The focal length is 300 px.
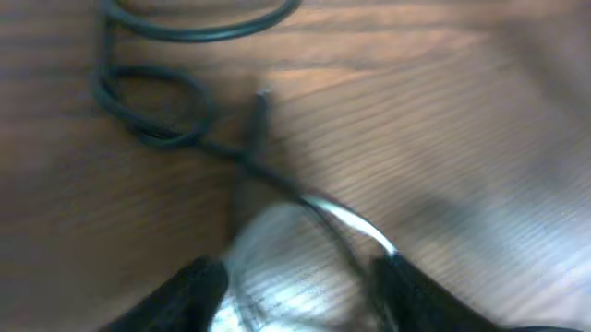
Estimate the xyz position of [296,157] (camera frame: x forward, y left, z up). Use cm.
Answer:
(13.6, 0.1, 0.4)

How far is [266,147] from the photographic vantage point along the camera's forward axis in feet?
0.431

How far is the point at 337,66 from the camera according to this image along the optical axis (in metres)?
0.148

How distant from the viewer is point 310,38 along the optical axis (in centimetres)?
14.3

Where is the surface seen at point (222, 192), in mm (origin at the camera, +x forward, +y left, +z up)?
(123, 31, -11)

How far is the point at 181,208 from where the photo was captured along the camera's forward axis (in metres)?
0.117

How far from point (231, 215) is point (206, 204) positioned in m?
0.011

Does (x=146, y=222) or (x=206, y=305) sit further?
(x=146, y=222)

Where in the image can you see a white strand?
(355, 221)

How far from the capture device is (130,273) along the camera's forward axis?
4.29 inches

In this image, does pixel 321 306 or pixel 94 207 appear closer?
pixel 94 207

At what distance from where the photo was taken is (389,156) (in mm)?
155

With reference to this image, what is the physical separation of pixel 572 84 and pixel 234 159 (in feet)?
0.842

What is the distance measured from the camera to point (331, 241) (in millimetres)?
140

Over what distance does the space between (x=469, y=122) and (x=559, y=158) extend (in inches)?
3.47

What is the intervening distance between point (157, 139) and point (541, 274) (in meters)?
0.239

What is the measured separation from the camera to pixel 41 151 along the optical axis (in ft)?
0.334

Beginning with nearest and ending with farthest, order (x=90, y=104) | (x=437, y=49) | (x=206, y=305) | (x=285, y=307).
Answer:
(x=206, y=305)
(x=90, y=104)
(x=285, y=307)
(x=437, y=49)
